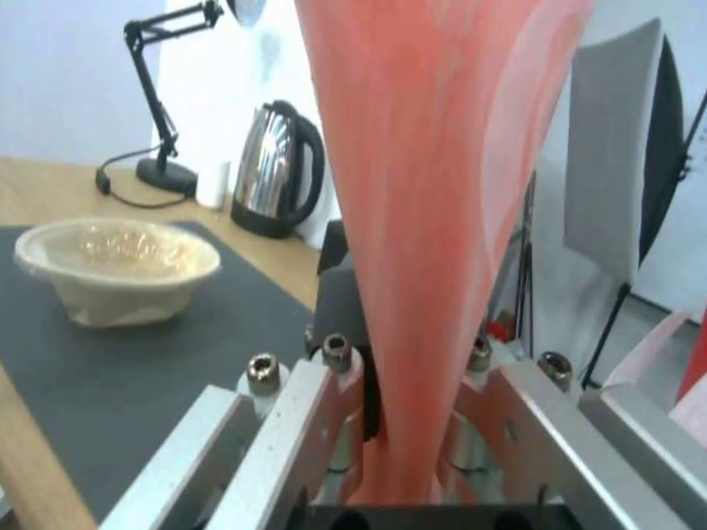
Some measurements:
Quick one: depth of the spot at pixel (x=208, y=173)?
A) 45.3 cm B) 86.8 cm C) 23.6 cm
B
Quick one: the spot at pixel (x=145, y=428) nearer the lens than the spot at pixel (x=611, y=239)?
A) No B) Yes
B
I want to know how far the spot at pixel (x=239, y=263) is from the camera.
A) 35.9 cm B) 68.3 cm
B
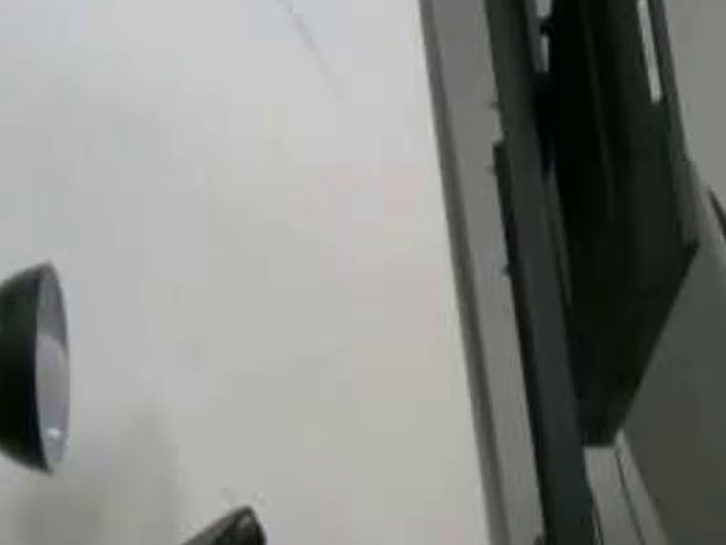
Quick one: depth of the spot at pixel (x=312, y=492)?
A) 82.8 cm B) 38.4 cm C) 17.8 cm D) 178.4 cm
A
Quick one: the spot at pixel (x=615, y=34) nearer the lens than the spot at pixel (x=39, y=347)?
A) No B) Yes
A
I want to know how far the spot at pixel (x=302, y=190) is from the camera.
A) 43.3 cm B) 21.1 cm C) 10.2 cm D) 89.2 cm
D
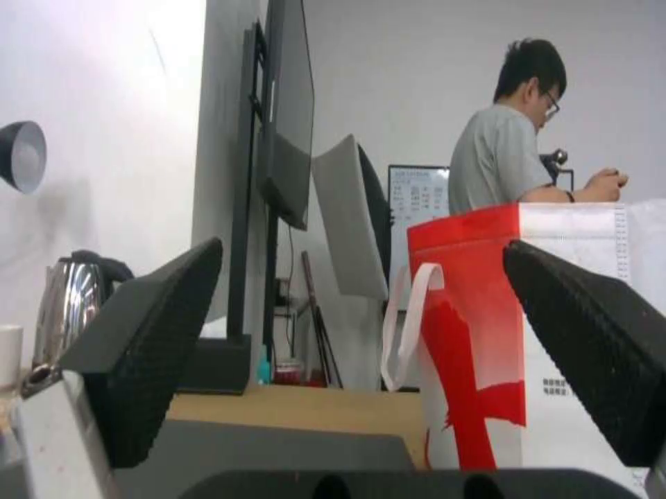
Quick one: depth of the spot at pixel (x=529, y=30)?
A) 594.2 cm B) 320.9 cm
B
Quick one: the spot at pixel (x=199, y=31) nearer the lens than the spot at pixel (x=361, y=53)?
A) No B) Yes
B
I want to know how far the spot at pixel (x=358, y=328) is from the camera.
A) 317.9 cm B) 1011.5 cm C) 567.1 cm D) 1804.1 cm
A
